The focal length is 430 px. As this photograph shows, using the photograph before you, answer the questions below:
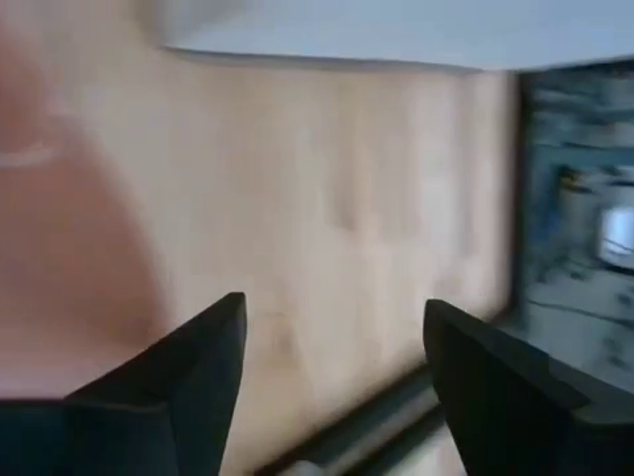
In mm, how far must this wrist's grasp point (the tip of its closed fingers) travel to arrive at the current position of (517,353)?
44

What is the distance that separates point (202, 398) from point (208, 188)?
0.167 metres

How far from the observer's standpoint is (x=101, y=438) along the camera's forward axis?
0.129 ft

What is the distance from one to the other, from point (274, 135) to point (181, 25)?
0.237 ft

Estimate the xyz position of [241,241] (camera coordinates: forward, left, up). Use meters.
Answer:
(0.241, 0.044, -0.002)

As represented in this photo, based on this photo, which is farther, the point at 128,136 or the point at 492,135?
the point at 492,135

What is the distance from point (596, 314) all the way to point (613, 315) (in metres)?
0.087

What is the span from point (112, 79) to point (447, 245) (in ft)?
0.914

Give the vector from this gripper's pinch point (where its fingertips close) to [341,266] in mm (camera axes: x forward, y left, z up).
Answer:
(183, -11, 0)

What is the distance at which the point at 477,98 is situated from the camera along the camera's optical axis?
35.2 cm

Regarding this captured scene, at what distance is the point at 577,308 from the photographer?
2498 mm

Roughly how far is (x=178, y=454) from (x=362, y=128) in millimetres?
249

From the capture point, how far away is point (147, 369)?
0.064 m

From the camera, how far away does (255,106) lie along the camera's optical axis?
23.1 centimetres

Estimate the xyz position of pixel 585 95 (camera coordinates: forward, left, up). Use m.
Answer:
(2.182, -1.336, 0.708)

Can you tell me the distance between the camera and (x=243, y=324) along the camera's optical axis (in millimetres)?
98

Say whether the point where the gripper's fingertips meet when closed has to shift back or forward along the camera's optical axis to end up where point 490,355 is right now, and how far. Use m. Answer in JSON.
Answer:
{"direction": "back", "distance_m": 0.032}

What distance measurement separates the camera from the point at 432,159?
33.2 cm

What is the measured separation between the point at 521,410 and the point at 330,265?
219 millimetres

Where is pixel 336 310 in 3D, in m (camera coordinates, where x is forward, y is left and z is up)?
(0.297, -0.013, -0.050)

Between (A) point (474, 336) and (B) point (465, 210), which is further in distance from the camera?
(B) point (465, 210)

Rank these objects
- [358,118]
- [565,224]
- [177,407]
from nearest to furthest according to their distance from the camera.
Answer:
1. [177,407]
2. [358,118]
3. [565,224]

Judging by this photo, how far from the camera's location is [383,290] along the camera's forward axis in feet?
1.063

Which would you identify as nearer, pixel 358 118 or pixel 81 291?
pixel 81 291

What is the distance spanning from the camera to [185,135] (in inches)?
8.31

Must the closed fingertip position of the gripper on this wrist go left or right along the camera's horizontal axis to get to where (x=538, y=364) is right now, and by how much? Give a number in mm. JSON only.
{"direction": "right", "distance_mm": 32}

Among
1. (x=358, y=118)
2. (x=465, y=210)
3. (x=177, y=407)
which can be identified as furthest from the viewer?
(x=465, y=210)
